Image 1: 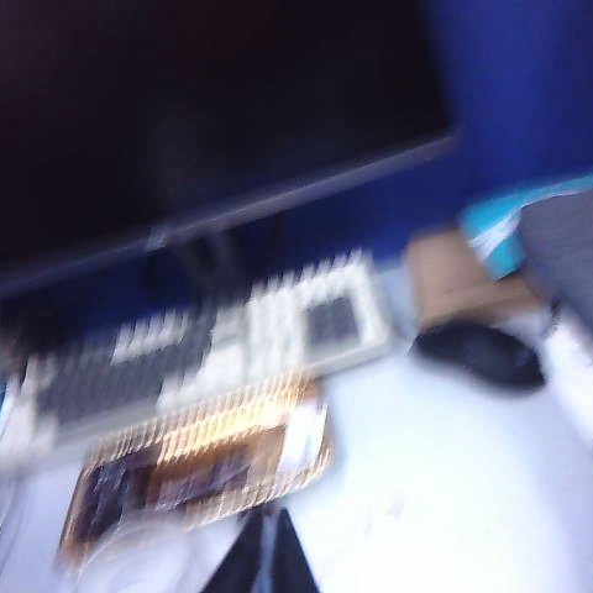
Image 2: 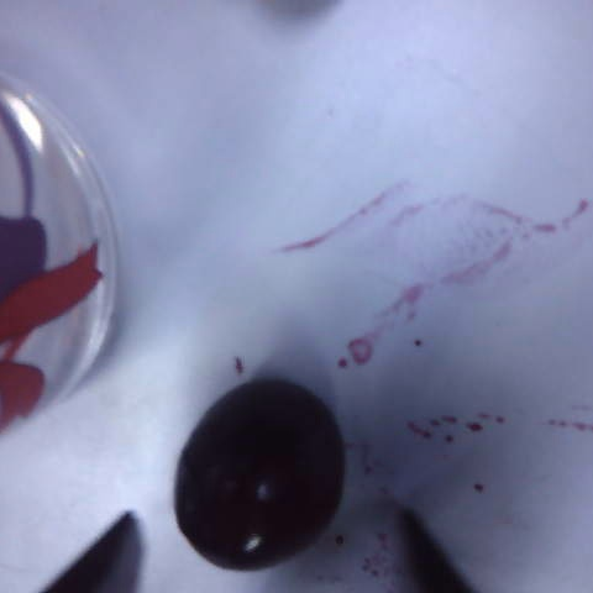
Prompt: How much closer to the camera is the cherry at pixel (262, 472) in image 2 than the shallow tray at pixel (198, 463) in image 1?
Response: 405 mm

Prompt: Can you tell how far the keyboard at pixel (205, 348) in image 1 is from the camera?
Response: 612 mm

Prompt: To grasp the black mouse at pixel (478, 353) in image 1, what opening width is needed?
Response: 47 mm

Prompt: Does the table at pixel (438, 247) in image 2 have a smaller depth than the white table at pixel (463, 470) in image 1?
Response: Yes

